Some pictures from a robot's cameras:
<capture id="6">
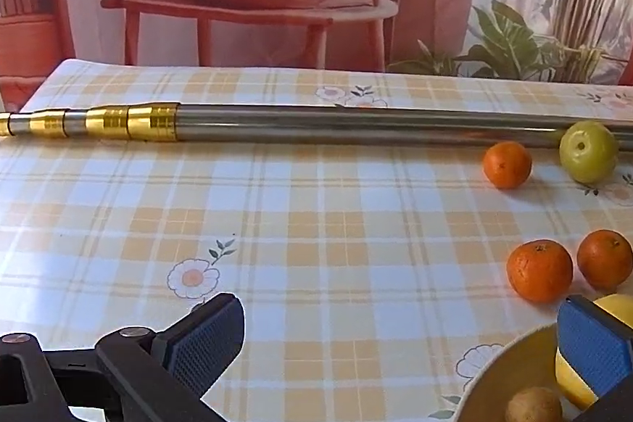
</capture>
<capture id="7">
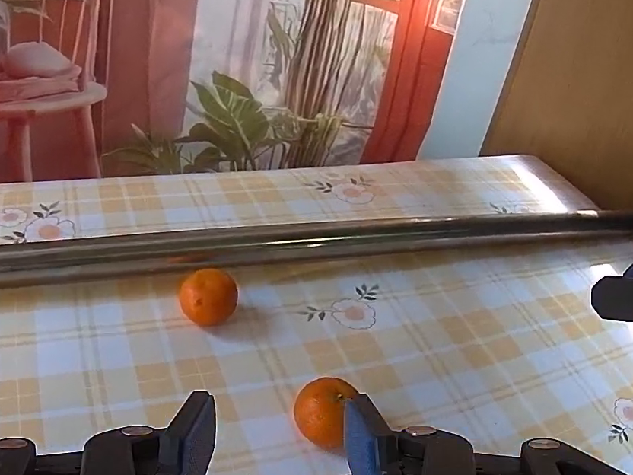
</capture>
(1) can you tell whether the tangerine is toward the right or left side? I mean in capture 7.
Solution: left
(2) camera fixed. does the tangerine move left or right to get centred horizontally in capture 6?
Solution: left
